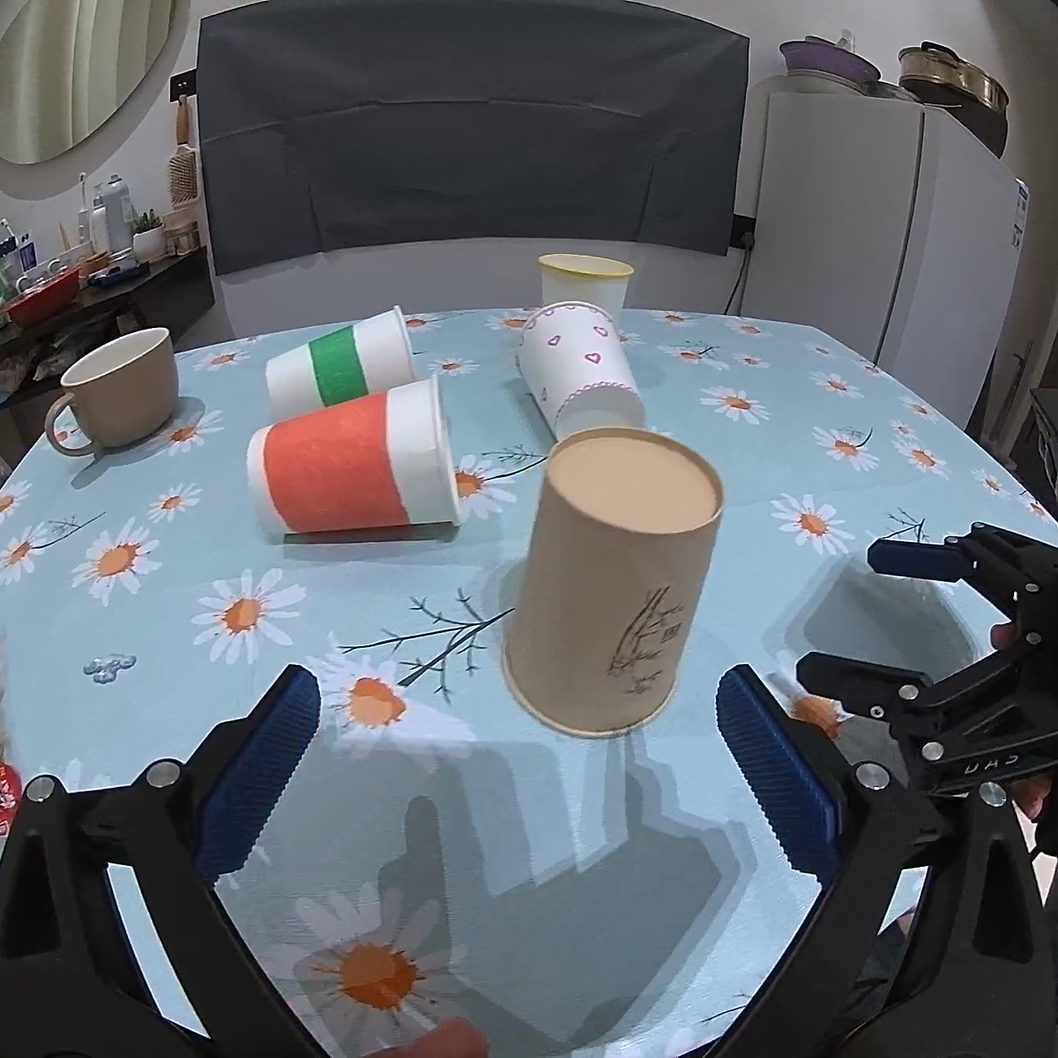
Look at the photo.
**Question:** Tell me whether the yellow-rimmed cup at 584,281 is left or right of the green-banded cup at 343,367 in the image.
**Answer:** right

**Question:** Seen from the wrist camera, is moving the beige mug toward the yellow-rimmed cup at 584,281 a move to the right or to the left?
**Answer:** right

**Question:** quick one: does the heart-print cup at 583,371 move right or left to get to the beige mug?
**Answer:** left

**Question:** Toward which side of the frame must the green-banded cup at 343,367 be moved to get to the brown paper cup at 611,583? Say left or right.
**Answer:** right

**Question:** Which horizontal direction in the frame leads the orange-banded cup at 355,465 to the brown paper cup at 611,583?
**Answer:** right

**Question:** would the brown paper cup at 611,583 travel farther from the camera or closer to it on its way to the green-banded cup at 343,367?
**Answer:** farther

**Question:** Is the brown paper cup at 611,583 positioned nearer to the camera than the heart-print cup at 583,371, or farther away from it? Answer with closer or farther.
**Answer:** closer

